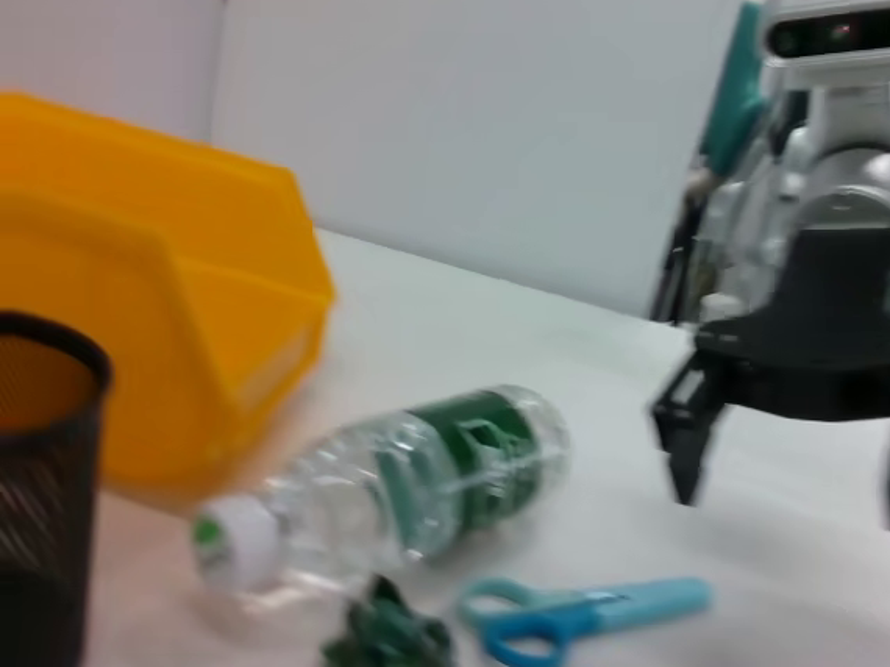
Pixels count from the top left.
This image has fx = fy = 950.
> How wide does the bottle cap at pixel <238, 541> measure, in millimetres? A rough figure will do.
Roughly 31 mm.
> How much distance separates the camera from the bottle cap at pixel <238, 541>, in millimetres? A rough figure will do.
Roughly 327 mm.
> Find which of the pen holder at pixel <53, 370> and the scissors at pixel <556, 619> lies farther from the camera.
The scissors.
